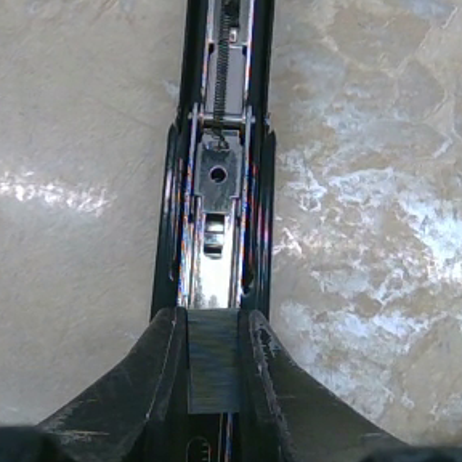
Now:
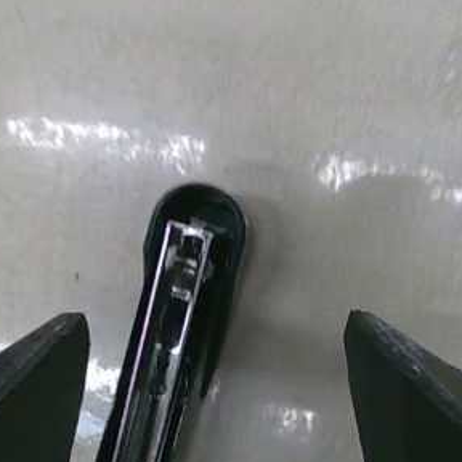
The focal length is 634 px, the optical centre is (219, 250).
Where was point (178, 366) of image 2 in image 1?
moved
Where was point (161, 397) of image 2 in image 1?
moved
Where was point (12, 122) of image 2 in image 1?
out of view
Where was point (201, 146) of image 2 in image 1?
out of view
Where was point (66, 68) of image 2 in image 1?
out of view
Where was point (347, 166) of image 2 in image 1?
out of view
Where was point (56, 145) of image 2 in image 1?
out of view
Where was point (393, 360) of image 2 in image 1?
on the gripper
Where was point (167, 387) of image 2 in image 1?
moved
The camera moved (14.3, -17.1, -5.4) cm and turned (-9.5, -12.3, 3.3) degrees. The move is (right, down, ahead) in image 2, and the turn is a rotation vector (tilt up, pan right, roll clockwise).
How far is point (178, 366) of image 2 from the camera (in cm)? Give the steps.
In image 1: it moved, so can't triangulate
Depth ≈ 18.8 cm
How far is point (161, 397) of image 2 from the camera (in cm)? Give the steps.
In image 1: it moved, so can't triangulate
Depth ≈ 18.9 cm
